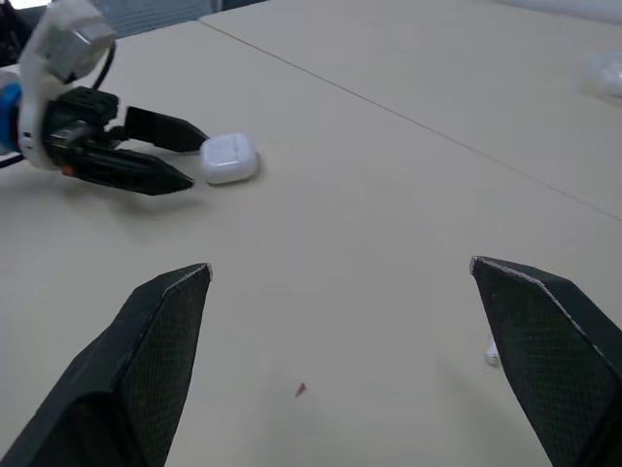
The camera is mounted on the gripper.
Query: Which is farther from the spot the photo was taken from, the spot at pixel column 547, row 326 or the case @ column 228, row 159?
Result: the case @ column 228, row 159
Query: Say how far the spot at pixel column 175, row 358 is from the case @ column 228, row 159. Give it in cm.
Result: 22.2cm
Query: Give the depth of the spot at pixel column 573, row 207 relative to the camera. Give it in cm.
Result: 23.5cm
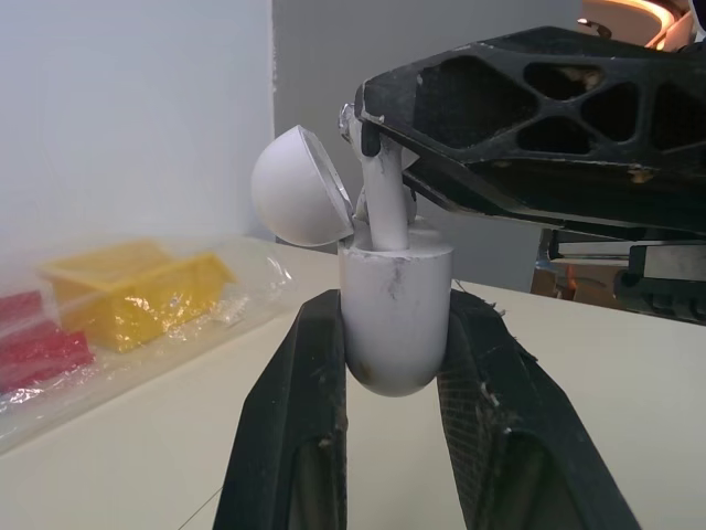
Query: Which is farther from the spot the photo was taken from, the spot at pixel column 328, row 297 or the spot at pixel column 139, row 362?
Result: the spot at pixel column 139, row 362
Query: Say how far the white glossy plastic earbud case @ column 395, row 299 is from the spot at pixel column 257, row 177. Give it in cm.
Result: 3.3cm
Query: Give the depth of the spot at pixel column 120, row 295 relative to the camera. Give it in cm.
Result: 40.7cm
